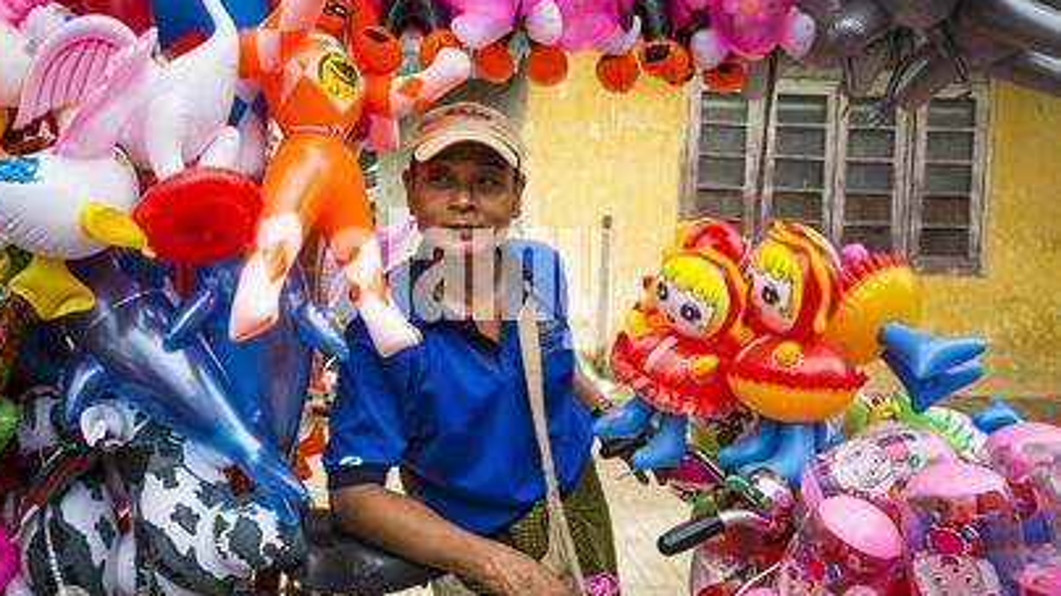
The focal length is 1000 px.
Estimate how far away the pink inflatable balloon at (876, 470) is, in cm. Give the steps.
Endpoints: (818, 456), (954, 455)
Actual span: about 19.9 cm
Apparent span = sqrt((954 - 818)^2 + (456 - 455)^2) = 136 px
Depth = focal length * actual span / apparent span = 1000 * 19.9 / 136 = 146.3 cm
